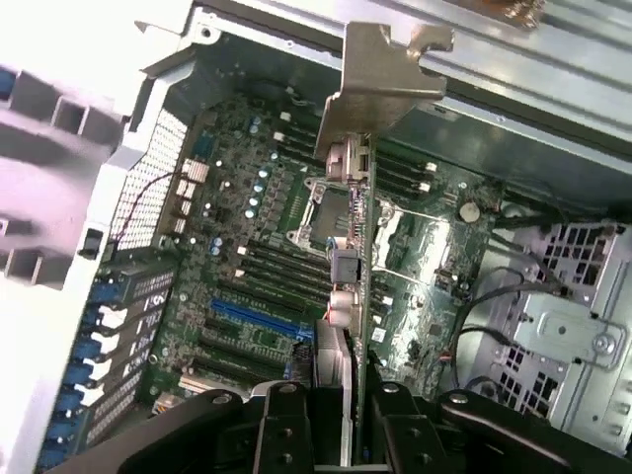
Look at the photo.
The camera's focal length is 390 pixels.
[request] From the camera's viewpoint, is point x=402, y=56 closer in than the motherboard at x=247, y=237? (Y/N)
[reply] Y
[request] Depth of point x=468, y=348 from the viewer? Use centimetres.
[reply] 40.2cm
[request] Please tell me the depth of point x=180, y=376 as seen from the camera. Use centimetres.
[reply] 39.0cm
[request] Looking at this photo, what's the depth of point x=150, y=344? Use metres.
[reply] 0.380m
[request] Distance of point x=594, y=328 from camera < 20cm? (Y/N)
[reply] N
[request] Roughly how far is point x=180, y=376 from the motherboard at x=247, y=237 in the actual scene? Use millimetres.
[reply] 156mm
